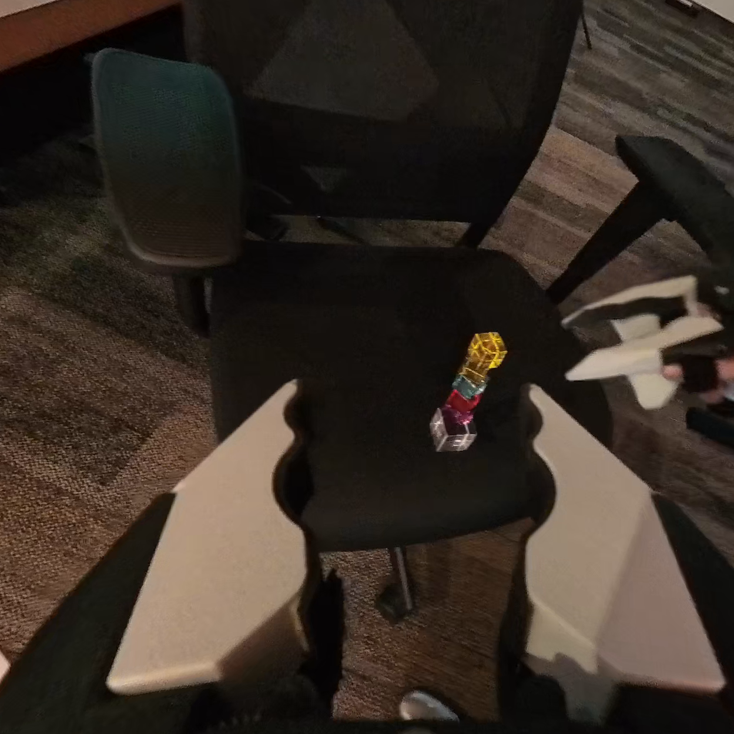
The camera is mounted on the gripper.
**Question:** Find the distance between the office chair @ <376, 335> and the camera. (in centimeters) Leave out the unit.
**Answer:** 64

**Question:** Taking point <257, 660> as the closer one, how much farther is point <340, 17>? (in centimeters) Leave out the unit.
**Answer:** 51

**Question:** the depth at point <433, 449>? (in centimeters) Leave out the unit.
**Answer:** 55

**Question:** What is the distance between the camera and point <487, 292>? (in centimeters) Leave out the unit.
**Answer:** 74

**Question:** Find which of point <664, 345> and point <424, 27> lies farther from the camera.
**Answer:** point <424, 27>

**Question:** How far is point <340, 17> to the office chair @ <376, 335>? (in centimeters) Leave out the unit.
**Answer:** 34

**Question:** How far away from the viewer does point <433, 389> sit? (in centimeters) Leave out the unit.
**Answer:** 60

